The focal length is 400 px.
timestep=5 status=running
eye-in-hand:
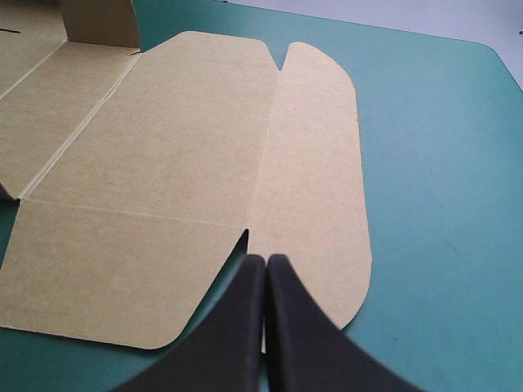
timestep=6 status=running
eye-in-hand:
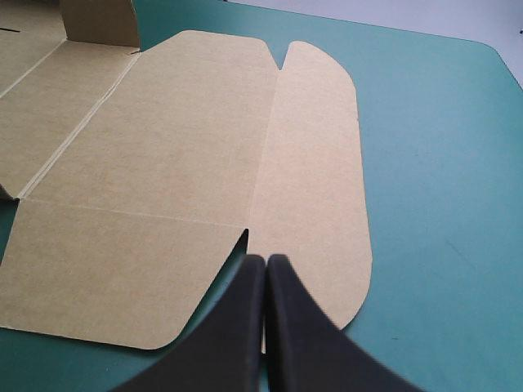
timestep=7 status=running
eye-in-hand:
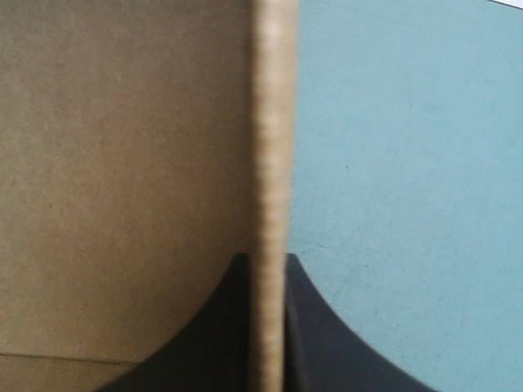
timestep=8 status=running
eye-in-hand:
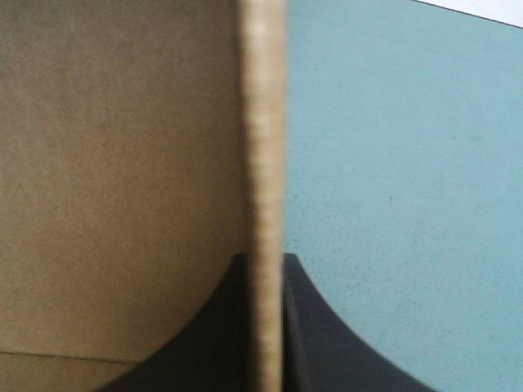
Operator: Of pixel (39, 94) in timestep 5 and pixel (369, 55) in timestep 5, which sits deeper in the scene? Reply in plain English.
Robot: That would be pixel (369, 55) in timestep 5.
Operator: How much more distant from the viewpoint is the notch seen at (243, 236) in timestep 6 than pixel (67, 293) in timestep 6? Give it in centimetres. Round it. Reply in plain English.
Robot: My estimate is 5 cm.
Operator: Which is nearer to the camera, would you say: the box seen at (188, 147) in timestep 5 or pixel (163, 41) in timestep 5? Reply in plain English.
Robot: Should be the box seen at (188, 147) in timestep 5.
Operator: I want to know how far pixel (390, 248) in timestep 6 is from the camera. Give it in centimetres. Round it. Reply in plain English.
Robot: Depth: 33 cm.
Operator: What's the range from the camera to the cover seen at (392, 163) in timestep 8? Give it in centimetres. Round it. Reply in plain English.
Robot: The camera is 37 cm from the cover seen at (392, 163) in timestep 8.
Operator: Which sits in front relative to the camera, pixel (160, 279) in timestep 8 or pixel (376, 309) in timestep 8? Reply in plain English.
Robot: Pixel (160, 279) in timestep 8 sits closer.
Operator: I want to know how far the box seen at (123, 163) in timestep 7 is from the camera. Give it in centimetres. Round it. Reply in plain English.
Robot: Maybe 18 cm.
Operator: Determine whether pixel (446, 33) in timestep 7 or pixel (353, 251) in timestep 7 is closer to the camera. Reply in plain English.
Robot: Pixel (353, 251) in timestep 7.
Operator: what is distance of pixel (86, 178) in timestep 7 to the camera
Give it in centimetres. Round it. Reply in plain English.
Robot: Roughly 18 cm.
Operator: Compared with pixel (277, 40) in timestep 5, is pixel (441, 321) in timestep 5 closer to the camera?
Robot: Yes
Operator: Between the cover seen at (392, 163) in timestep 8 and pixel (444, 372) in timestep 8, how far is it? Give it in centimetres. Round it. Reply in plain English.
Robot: That's roughly 18 cm.
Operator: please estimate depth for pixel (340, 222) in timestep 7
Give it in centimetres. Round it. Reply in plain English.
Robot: The camera is 36 cm from pixel (340, 222) in timestep 7.
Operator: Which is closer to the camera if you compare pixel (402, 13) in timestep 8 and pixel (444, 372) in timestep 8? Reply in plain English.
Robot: Pixel (444, 372) in timestep 8.
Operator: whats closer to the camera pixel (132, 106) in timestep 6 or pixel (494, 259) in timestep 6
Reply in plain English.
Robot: Pixel (494, 259) in timestep 6 is nearer the lens.
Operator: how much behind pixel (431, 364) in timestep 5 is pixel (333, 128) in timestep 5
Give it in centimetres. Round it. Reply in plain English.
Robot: Roughly 19 cm.
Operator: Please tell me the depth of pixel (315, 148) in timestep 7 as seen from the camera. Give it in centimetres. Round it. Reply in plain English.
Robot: About 38 cm.
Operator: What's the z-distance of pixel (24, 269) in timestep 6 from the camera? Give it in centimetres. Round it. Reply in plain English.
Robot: 28 cm.
